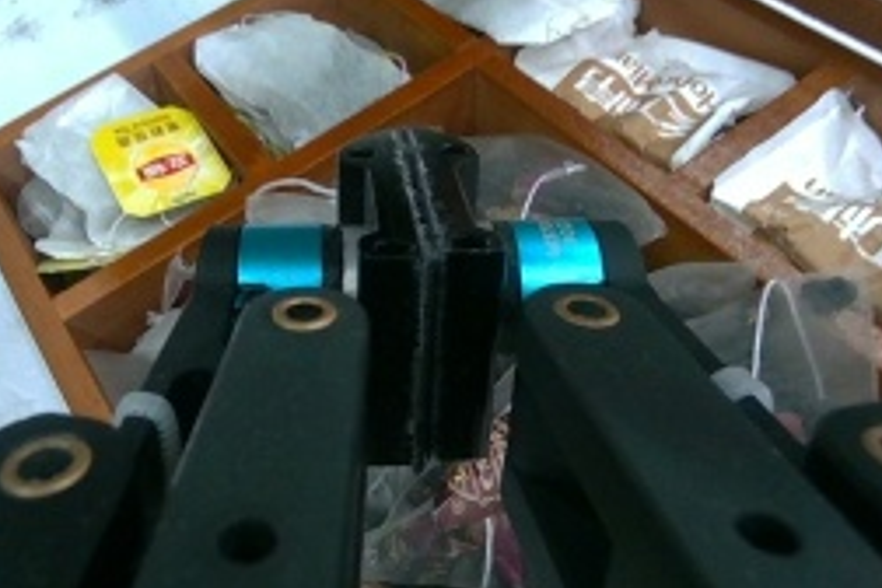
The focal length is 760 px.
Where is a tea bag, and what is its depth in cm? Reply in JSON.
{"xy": [299, 71], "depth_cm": 20.2}
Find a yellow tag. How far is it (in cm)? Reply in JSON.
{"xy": [155, 155], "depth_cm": 19.1}
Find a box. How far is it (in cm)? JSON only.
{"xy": [470, 96], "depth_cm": 19.8}
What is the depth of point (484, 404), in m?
0.097
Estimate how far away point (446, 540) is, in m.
0.132
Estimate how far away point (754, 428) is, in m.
0.061
